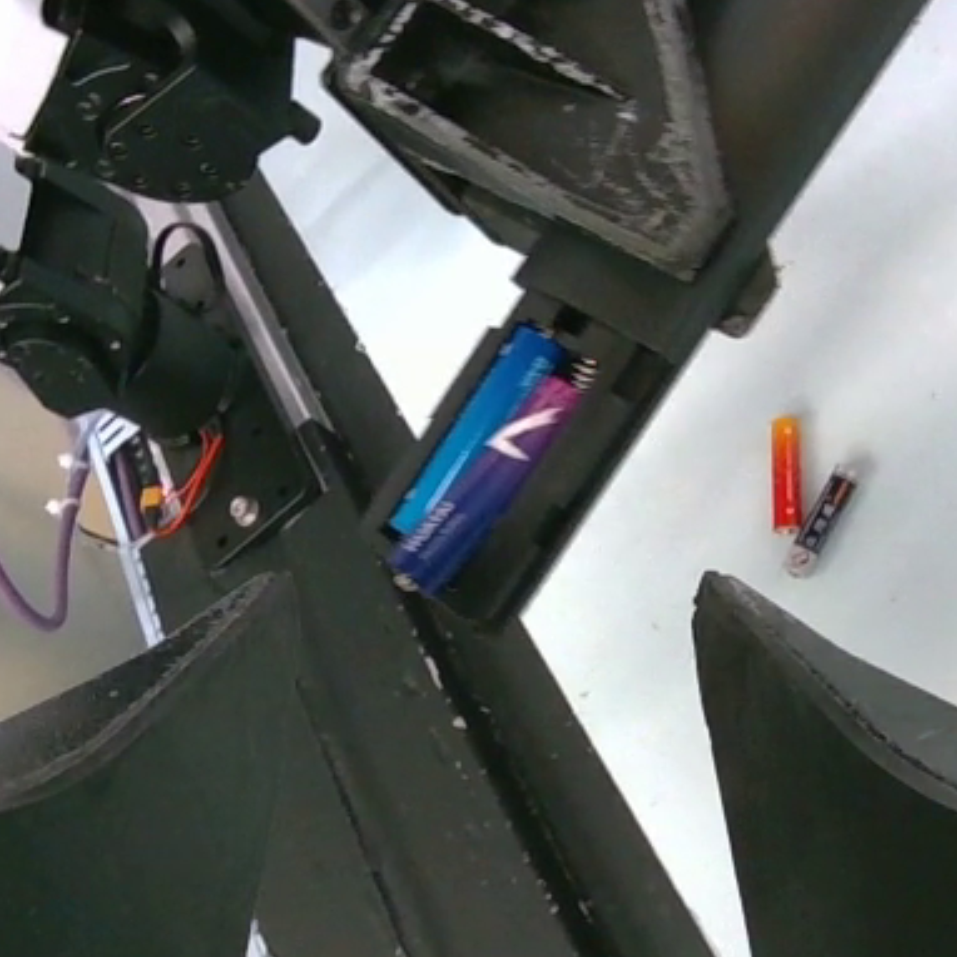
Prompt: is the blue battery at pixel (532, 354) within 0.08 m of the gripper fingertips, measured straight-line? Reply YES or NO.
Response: YES

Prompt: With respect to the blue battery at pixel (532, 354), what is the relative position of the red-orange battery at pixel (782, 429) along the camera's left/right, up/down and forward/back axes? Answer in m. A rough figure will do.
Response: 0.10 to the right, then 0.00 down, then 0.19 forward

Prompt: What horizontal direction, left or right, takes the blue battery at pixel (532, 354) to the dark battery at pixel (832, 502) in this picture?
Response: right

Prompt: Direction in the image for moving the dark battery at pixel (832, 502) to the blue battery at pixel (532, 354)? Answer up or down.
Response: up

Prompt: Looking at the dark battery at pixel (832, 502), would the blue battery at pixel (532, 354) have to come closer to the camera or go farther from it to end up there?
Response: farther

